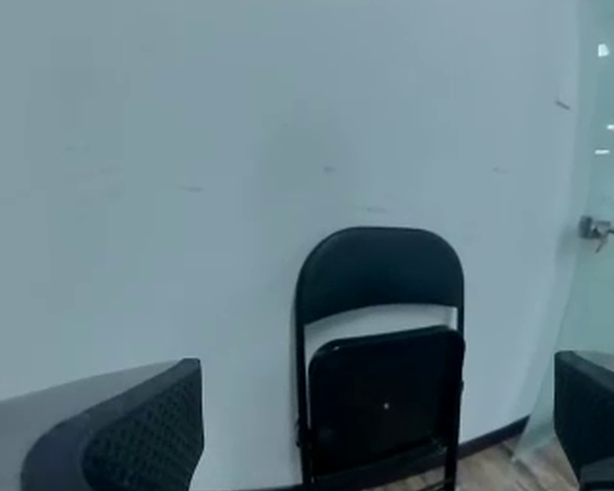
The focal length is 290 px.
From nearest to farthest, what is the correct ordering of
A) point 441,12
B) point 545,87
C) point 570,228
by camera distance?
point 441,12 < point 545,87 < point 570,228

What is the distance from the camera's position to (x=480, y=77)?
611 millimetres

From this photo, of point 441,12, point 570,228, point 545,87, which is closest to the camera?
point 441,12

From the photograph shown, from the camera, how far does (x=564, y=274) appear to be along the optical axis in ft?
2.735

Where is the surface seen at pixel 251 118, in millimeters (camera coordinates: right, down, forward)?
(-122, -258, 577)

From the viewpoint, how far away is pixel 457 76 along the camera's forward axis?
0.604 m

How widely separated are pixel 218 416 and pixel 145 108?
29.42 inches

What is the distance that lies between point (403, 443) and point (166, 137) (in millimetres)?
952

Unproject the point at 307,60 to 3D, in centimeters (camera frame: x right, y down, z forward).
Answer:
(-1.4, -39.2, 55.9)

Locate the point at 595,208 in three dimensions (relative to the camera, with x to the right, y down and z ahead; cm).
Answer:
(95.9, -10.9, 67.6)

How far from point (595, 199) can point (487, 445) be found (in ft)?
3.653

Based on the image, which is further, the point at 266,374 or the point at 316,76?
the point at 266,374

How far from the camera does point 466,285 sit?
2.487ft

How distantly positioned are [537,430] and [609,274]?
0.724 metres

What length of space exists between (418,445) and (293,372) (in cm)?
42.9

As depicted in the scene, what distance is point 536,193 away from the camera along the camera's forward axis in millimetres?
724

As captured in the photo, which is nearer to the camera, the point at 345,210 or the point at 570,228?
the point at 345,210

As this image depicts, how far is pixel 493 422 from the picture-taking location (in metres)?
0.959

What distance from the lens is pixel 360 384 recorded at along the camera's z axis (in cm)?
63.8

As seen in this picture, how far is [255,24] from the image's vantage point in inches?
20.70

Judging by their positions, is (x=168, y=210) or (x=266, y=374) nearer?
(x=168, y=210)

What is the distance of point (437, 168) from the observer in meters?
0.659

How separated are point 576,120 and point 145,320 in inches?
56.10
